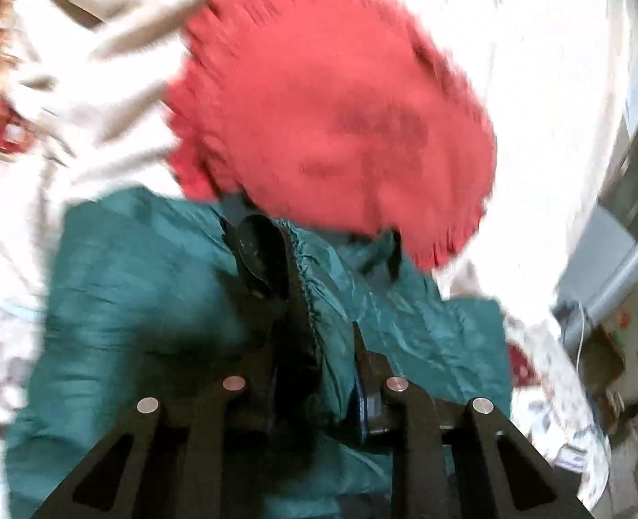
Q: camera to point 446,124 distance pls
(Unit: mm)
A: As far as I can tell, point 446,124 is 254 millimeters from the camera.
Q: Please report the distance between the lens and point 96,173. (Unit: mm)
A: The depth of point 96,173 is 206 millimeters.
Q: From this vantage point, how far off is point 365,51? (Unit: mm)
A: From where the picture was taken, point 365,51 is about 201 millimeters away.
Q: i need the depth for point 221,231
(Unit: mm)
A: The camera is separated from point 221,231 by 242 millimeters.
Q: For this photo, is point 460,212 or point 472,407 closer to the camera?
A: Of point 472,407 and point 460,212, the one nearer the lens is point 472,407.
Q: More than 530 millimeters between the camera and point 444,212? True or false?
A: False
